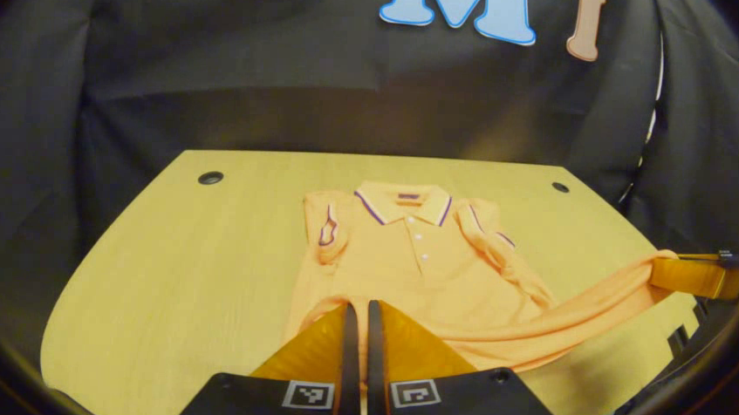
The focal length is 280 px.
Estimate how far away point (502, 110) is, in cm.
63.5
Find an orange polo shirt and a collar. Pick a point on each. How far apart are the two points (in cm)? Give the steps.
Orange polo shirt: at (409, 245), depth ≈ 41.3 cm
Collar: at (382, 197), depth ≈ 52.3 cm
Difference across the image ≈ 8.5 cm
Depth difference = 52.3 - 41.3 = 11.0 cm
Total distance = √(difference across the image² + depth difference²) = √(8.5² + 11.0²) = 13.9 cm
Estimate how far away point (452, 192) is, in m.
0.573
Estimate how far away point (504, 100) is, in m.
0.619
